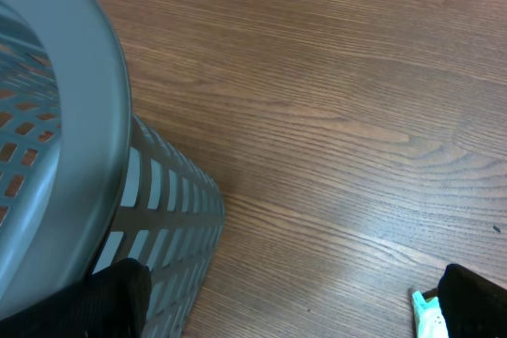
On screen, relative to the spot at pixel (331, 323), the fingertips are higher.
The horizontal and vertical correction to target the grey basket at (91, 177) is 53 millimetres left and 34 millimetres up.
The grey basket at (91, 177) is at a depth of 82 millimetres.
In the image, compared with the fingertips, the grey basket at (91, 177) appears higher.
